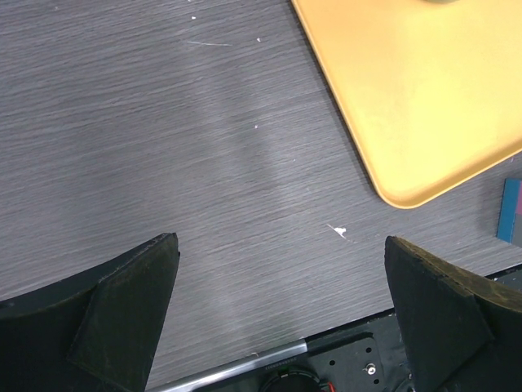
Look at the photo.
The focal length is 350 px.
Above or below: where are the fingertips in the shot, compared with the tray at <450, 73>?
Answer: In the shot, the fingertips are below the tray at <450, 73>.
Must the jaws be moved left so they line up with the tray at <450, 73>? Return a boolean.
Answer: False
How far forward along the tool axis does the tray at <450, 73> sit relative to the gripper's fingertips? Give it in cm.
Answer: Around 21.8 cm to go.
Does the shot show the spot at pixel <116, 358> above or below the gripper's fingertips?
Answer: In the shot, the spot at pixel <116, 358> is below the gripper's fingertips.
